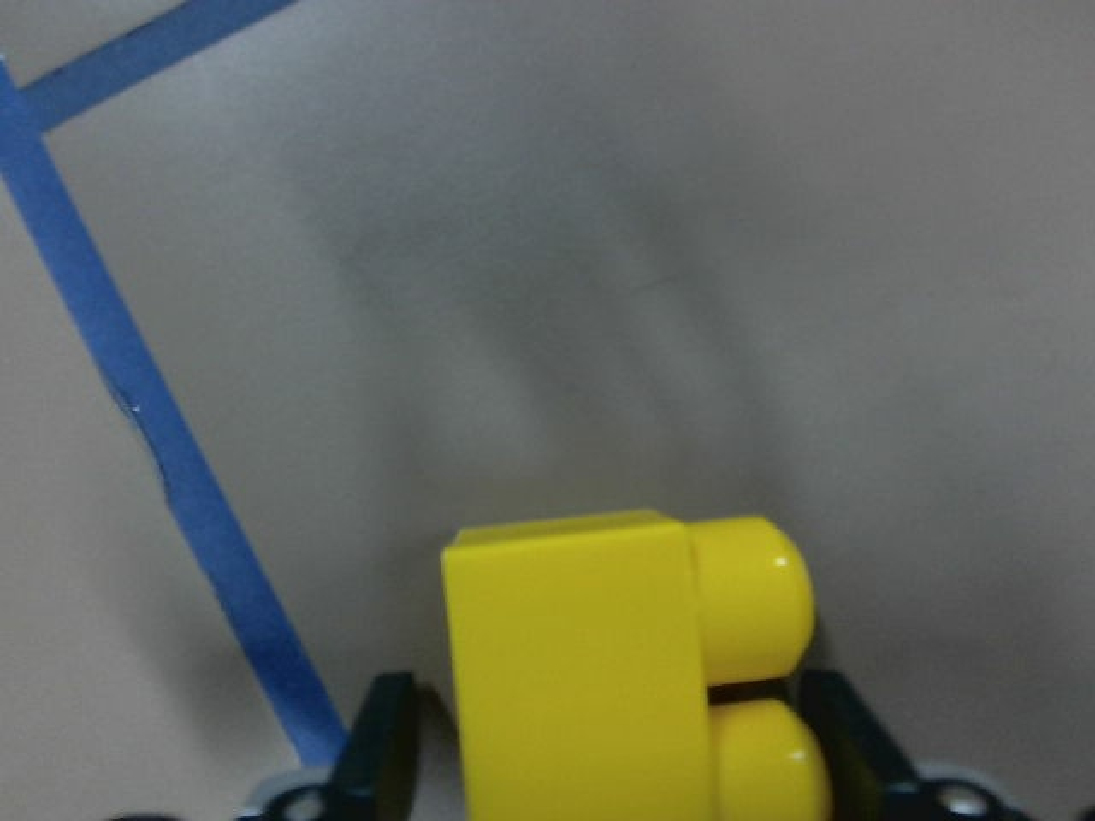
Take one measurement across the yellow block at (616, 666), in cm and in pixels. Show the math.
Real size ≈ 5.8 cm
Edges: (454, 666), (793, 666)
Size in pixels = 793 - 454 = 339 px
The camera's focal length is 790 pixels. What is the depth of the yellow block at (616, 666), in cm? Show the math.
Depth = focal length · real size / size in pixels = 790 · 5.8 / 339 = 13.5 cm
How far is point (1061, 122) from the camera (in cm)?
16.0
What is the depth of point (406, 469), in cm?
15.7
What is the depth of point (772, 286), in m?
0.16
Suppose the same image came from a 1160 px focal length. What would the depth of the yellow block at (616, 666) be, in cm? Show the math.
Depth = focal length · real size / size in pixels = 1160 · 5.8 / 339 = 19.8 cm
